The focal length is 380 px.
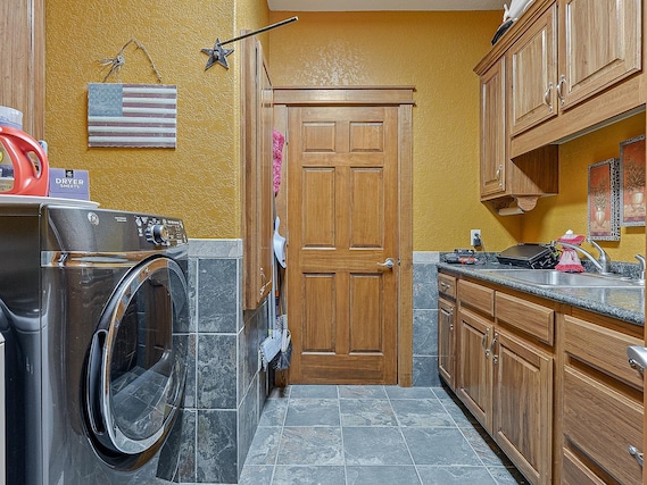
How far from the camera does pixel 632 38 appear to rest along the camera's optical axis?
141cm

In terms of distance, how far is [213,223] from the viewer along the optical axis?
163 centimetres

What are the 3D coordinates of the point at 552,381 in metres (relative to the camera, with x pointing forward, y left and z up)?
(1.39, -0.82, -0.50)

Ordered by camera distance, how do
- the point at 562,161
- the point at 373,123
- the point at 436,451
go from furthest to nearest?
1. the point at 373,123
2. the point at 562,161
3. the point at 436,451

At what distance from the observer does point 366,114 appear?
2844mm

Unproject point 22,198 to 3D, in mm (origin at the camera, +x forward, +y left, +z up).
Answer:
(1002, 805, 118)

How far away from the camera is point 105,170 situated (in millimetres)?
1635

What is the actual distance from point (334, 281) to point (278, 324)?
0.58 meters

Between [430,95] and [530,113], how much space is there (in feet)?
2.87

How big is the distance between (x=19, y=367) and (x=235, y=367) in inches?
35.4

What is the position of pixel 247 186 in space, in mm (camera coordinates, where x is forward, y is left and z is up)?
(1748, 352, 257)

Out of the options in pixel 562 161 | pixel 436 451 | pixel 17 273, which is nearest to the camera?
pixel 17 273

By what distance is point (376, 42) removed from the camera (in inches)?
111

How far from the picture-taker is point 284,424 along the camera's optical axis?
222 centimetres

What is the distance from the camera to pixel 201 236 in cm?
162

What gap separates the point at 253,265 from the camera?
1.75 metres

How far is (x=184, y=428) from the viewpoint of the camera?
1.61m

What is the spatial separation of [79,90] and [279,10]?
175 cm

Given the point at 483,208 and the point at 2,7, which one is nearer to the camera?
the point at 2,7

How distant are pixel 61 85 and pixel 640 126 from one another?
2624 millimetres

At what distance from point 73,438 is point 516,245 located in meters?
2.63

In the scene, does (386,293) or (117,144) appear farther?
(386,293)

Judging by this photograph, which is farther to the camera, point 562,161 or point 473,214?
point 473,214
